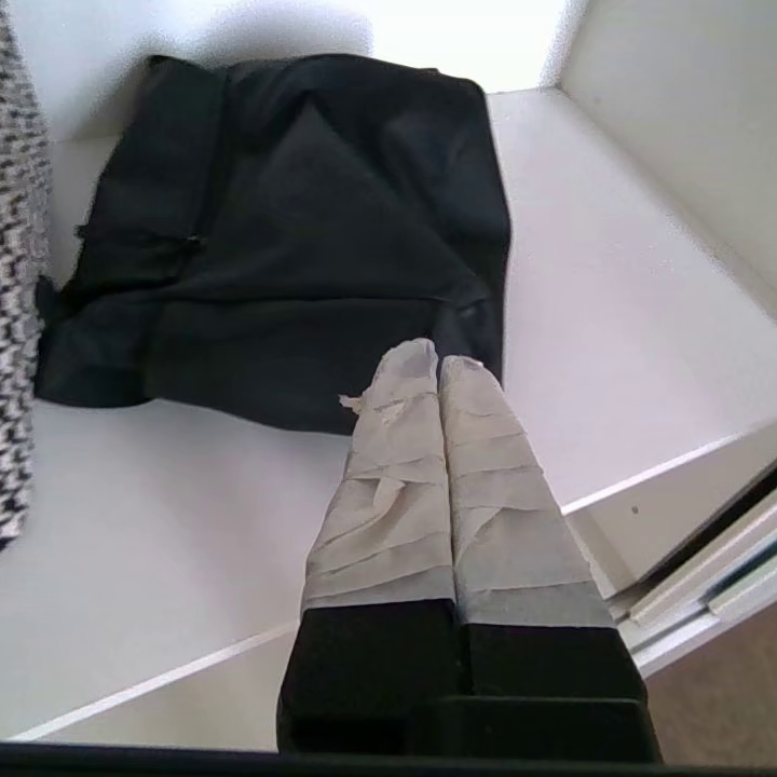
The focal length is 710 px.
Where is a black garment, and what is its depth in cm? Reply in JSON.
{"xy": [299, 230], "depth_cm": 48.3}
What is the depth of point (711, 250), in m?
0.72
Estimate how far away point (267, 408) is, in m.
0.43
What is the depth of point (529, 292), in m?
0.64
